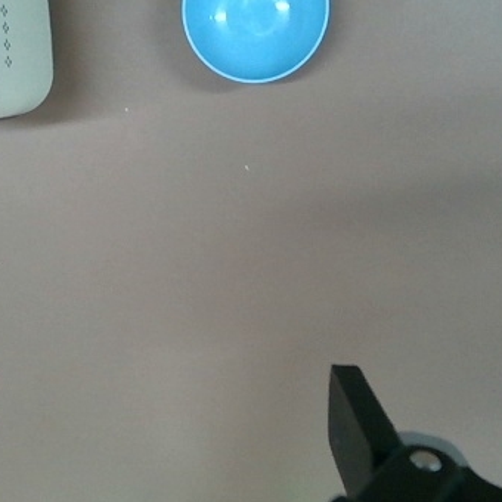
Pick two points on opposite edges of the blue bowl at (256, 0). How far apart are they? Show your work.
True span ≈ 13.7 cm
Edge pixels: (183, 7), (328, 7)
Span in pixels = 328 - 183 = 145 px
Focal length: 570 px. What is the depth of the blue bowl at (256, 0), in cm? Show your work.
Depth = focal length * true span / span in pixels = 570 * 13.7 / 145 = 53.9 cm
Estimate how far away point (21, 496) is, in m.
0.687
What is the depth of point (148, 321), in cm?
63.8
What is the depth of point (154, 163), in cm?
60.7
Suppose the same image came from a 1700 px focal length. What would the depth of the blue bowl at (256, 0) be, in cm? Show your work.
Depth = focal length * true span / span in pixels = 1700 * 13.7 / 145 = 160.6 cm
